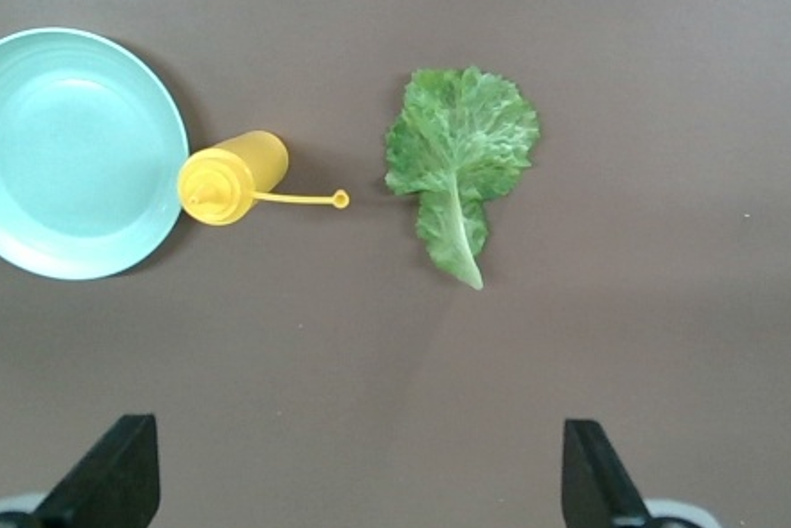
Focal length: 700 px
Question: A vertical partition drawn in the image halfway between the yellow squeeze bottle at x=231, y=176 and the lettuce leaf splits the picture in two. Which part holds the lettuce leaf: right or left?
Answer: Right

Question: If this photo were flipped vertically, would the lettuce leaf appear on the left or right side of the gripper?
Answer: Right

